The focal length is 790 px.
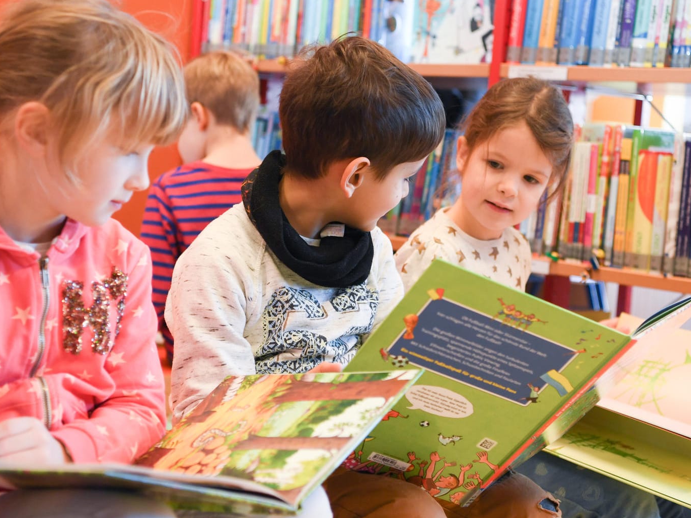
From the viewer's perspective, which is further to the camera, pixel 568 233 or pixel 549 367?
pixel 568 233

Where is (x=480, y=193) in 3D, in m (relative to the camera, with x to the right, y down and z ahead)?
(0.25, -0.12, 1.44)

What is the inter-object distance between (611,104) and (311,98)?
7.65 feet

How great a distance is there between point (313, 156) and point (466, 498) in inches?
19.2

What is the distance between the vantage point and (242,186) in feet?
3.50

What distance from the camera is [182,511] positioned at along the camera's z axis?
745 millimetres

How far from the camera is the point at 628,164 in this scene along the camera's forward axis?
1742mm

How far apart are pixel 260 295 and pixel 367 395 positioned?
349mm

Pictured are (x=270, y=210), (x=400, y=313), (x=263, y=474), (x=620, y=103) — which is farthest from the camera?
(x=620, y=103)

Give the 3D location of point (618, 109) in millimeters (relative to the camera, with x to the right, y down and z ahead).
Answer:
(1078, -592, 3091)

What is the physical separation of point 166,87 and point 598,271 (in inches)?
47.3

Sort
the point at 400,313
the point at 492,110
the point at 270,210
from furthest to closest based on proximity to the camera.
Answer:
the point at 492,110 > the point at 270,210 > the point at 400,313

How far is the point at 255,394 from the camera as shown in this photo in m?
0.81

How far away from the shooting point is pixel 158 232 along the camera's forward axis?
1923 mm

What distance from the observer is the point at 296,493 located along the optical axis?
23.7 inches

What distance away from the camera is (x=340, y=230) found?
109cm

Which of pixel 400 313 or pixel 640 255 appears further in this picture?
pixel 640 255

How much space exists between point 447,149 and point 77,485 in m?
1.51

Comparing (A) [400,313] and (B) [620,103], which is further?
(B) [620,103]

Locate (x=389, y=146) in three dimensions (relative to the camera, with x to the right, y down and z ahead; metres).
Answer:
(0.06, -0.15, 1.05)

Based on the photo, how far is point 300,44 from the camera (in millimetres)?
2246

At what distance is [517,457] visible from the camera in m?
0.93

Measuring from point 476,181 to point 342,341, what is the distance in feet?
1.68
